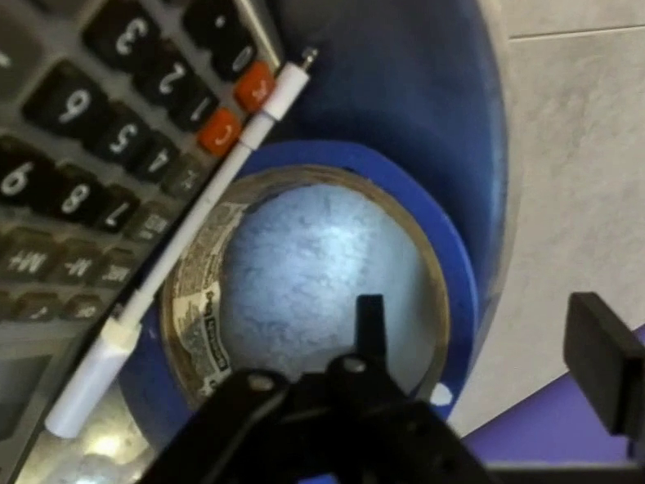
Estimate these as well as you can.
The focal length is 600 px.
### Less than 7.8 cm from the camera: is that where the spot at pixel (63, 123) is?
no

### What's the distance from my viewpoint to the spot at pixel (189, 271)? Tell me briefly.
I'd say 17.5 cm.

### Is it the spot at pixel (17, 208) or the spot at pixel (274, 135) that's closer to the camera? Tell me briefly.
The spot at pixel (17, 208).

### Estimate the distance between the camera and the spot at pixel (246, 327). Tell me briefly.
Its depth is about 19.4 cm.

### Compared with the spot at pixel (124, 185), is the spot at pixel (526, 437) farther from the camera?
yes

